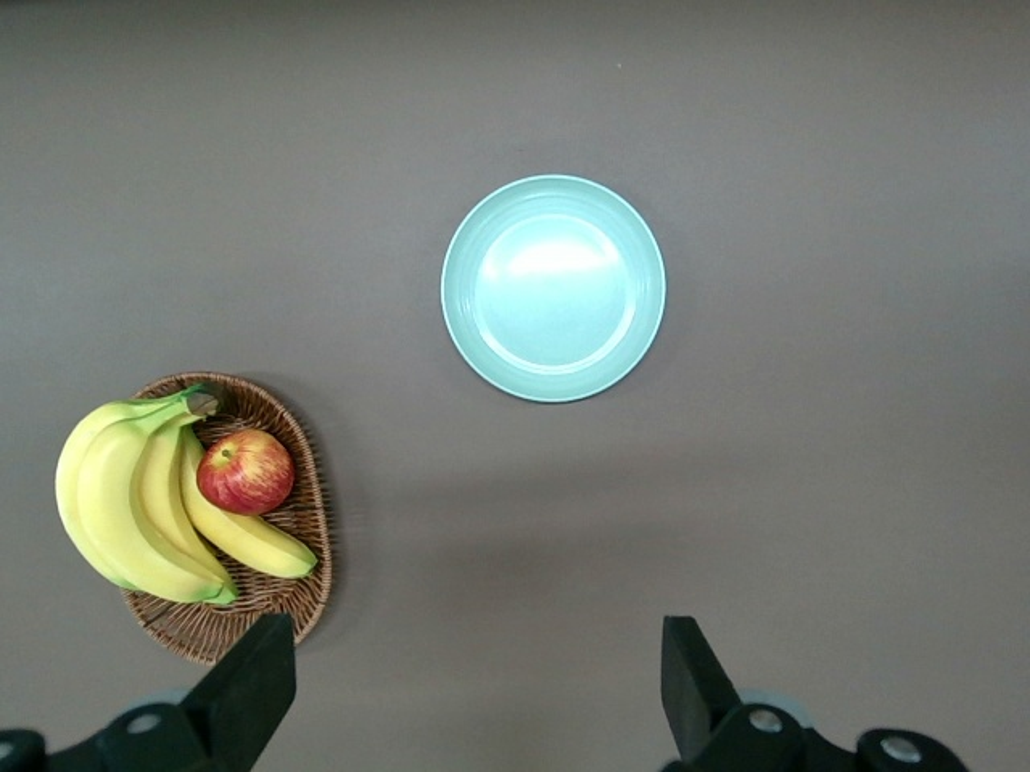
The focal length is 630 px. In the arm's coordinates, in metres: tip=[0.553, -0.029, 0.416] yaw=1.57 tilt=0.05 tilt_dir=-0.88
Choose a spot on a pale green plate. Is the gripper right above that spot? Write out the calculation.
Pale green plate: pixel (552, 285)
Where the gripper would land: (526, 405)
Offset right in the picture ≈ 0.025 m
Offset up in the picture ≈ 0.110 m
Picture right, in the arm's axes = (cos(yaw), sin(yaw)) = (cos(1.57), sin(1.57)) = (0.001, 1.000)
Picture up, in the arm's axes = (-sin(yaw), cos(yaw)) = (-1.000, 0.001)
Move = offset right × picture right + offset up × picture up = 0.025 × (0.001, 1.000) + 0.110 × (-1.000, 0.001) = (-0.110, 0.025) m
Goal = tip + move = (0.553, -0.029) + (-0.110, 0.025) = (0.443, -0.004) m
Length of the move = √((-0.110)² + 0.025²) = 0.113 m
Lined up (within 0.02 m)? 0.113 ≥ 0.02, so no
